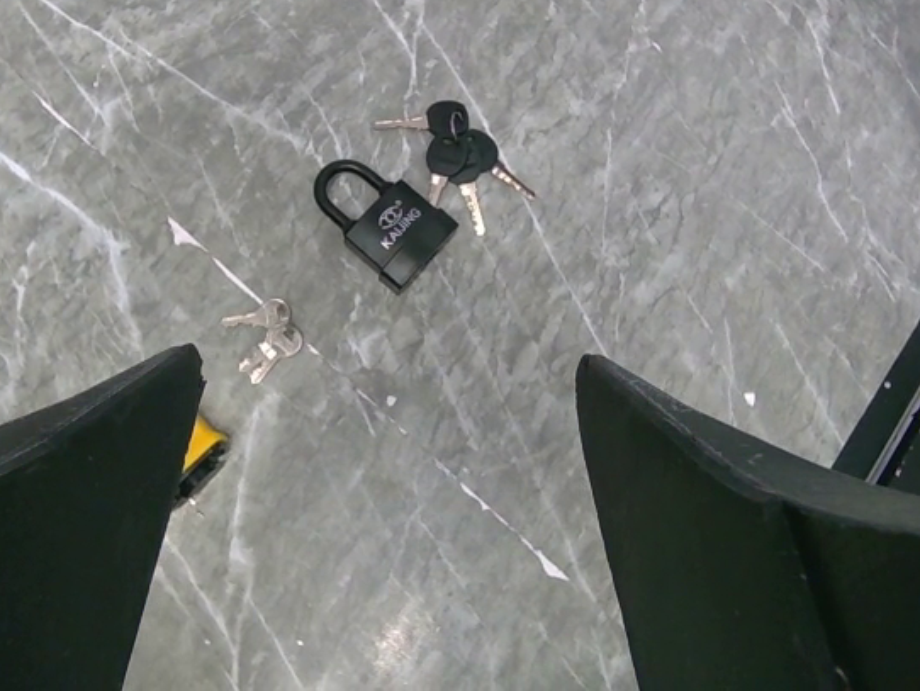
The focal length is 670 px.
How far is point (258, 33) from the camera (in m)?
0.440
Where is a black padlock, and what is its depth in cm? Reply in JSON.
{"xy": [403, 238], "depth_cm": 39.9}
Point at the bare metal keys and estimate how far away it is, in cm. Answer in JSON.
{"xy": [269, 338], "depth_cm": 39.7}
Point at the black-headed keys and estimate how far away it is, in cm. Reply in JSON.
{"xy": [460, 158], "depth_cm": 43.1}
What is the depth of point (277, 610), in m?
0.368
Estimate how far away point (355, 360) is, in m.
0.405
